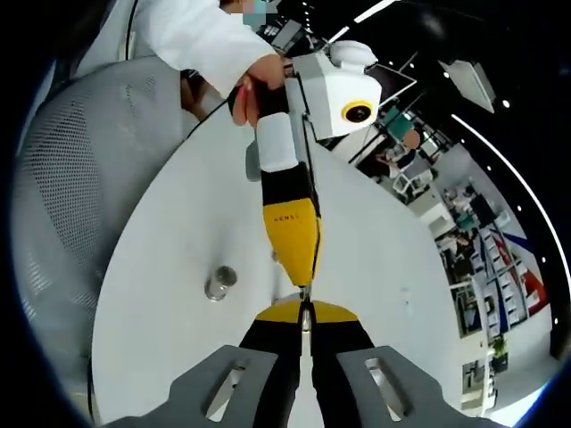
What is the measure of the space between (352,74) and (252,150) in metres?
0.096

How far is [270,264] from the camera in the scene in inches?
10.08

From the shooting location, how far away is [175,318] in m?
0.148

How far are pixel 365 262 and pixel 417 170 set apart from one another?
2.501 meters

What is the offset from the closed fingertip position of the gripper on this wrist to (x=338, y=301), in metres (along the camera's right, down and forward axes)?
(0.064, 0.075, 0.158)

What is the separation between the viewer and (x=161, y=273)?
16.5cm

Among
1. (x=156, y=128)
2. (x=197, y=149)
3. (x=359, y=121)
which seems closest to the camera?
(x=359, y=121)

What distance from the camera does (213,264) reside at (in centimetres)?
21.0

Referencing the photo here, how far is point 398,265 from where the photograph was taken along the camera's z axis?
0.464 metres

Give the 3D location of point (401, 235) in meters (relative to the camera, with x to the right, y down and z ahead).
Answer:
(0.366, 0.062, 0.588)

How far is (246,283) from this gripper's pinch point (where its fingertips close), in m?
0.118

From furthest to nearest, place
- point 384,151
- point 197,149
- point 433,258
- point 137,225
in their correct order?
point 384,151 > point 433,258 > point 197,149 > point 137,225

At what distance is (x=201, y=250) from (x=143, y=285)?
0.289 feet

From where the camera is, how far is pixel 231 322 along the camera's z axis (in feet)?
0.597

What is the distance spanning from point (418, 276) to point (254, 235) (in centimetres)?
55.1

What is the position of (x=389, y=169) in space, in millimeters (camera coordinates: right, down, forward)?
(1164, -607, 2133)

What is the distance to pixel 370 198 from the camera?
58.6cm

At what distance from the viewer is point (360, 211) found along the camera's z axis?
19.47 inches

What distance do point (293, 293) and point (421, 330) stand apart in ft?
1.389

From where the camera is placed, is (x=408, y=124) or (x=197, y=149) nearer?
(x=197, y=149)

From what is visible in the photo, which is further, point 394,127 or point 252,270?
point 394,127

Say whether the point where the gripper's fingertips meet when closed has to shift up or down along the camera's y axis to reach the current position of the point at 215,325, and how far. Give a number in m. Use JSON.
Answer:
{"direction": "down", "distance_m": 0.056}

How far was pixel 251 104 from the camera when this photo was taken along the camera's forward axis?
0.132 metres

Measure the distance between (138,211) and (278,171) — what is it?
8.21 inches

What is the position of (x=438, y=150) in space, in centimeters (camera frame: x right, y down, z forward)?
(431.5, -206.9, 431.5)

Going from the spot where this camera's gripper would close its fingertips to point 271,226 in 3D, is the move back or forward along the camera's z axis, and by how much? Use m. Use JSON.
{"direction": "back", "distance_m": 0.024}

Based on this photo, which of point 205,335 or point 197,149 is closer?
point 205,335
